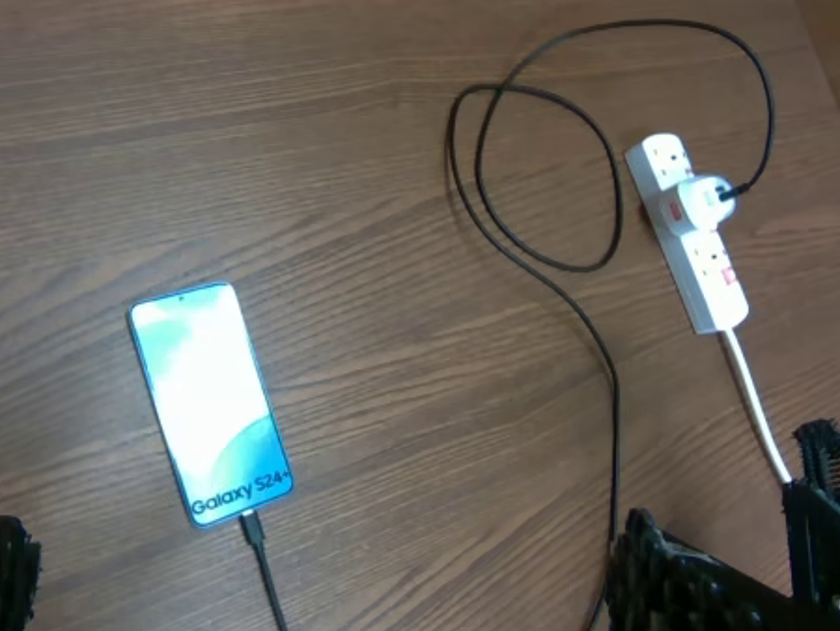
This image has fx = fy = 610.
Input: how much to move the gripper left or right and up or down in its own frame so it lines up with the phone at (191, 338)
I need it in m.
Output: 0.097 m left, 0.114 m down
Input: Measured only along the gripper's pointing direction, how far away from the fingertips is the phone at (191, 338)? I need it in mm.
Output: around 306 mm
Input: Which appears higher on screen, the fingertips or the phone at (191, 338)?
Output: the phone at (191, 338)
